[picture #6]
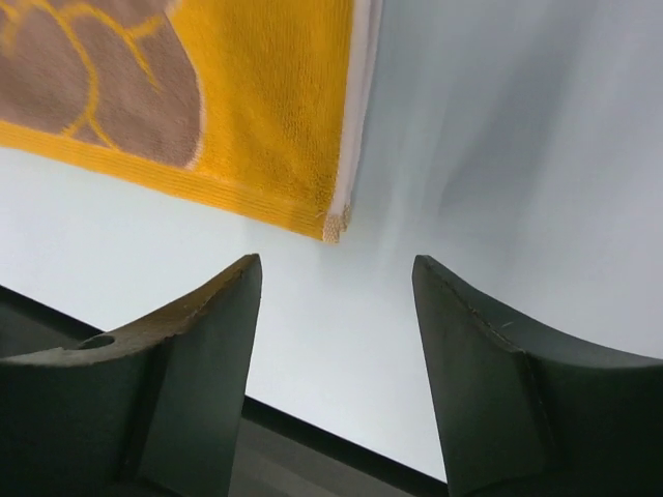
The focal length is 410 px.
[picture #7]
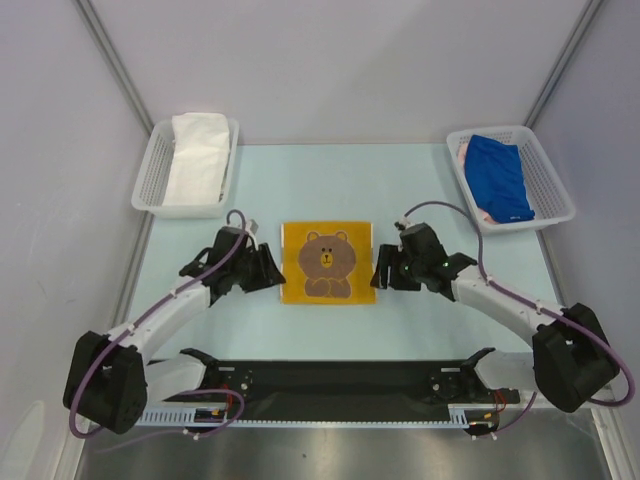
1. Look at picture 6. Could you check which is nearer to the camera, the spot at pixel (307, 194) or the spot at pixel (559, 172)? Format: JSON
{"estimate": "spot at pixel (559, 172)"}
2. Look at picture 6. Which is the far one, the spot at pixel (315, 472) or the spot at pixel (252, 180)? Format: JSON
{"estimate": "spot at pixel (315, 472)"}
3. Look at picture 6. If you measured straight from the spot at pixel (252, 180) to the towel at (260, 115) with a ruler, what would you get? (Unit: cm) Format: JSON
{"estimate_cm": 3.2}
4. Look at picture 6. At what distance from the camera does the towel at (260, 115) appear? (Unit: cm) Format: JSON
{"estimate_cm": 17.1}
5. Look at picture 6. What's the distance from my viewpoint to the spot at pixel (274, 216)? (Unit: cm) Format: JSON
{"estimate_cm": 19.2}
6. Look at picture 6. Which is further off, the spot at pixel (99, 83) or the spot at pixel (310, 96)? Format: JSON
{"estimate": "spot at pixel (99, 83)"}
